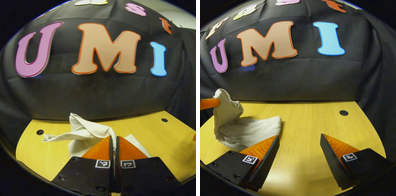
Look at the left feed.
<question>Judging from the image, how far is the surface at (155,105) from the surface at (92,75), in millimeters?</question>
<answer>That's roughly 485 mm.</answer>
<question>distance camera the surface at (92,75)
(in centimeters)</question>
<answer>About 37.4 cm.</answer>
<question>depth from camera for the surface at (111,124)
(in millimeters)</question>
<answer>The camera is 481 mm from the surface at (111,124).</answer>
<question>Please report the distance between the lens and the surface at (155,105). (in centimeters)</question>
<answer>Close to 51.6 cm.</answer>
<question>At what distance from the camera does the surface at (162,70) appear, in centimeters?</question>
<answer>Its depth is about 39.4 cm.</answer>
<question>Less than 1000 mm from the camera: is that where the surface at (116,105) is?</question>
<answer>Yep.</answer>
